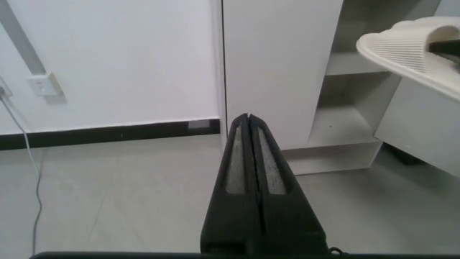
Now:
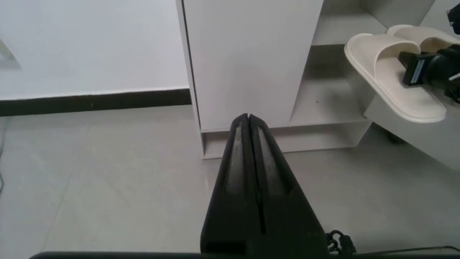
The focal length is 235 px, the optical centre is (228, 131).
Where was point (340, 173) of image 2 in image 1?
[358, 192]
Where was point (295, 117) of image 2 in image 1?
[311, 139]
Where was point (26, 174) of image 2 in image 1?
[62, 199]
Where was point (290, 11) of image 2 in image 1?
[309, 47]
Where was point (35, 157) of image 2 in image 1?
[70, 183]
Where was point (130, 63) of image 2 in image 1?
[161, 97]
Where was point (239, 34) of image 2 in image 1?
[268, 66]
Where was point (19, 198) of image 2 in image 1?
[56, 221]
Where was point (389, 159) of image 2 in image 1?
[402, 178]
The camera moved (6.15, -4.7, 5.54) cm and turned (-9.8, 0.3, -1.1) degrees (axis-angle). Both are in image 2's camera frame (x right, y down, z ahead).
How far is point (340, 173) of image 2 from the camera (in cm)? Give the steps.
Match in image 1: (358, 192)
Lens distortion: small
Without the rotation = (358, 192) rotated by (9.8, -0.3, 1.1) degrees = (352, 153)
Shift in y = 153 − 173 = -20 px
Pixels from centre = 153 − 131 = 22 px
Depth = (focal length × move down − pixels from centre × move ahead) / shift = (235 × (-4.7) − 22 × 5.54) / (-20) = (-1104.5 − 121.88) / (-20) = -1226.38 / (-20) = 61.3 cm
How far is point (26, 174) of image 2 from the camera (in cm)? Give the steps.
Match in image 1: (62, 199)
Lens distortion: small
Without the rotation = (62, 199) rotated by (9.8, -0.3, 1.1) degrees = (65, 154)
Shift in x = 65 − 26 = 39 px
Pixels from centre = 65 − 228 = -163 px
Depth = (focal length × move right − pixels from centre × move ahead) / shift = (235 × 6.15 − (-163) × 5.54) / 39 = (1445.25 − (-903.02)) / 39 = 2348.27 / 39 = 60.2 cm
